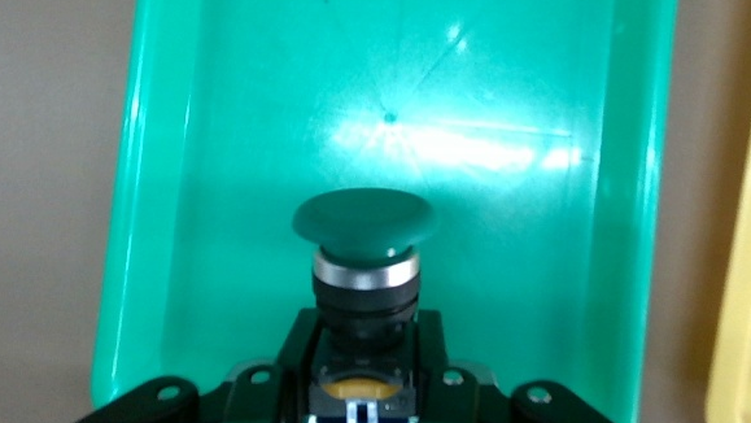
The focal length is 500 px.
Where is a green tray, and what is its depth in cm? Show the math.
Location: (437, 21)
Edge pixels: (126, 101), (660, 149)
Size in the image = √((660 - 126)² + (149 - 101)²) = 536 px
Actual size ≈ 25.0 cm
Distance = focal length · actual size / size in the image = 500 · 25.0 / 536 = 23.3 cm
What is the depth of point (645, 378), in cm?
24.4
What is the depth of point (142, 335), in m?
0.247
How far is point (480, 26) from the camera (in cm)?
25.4
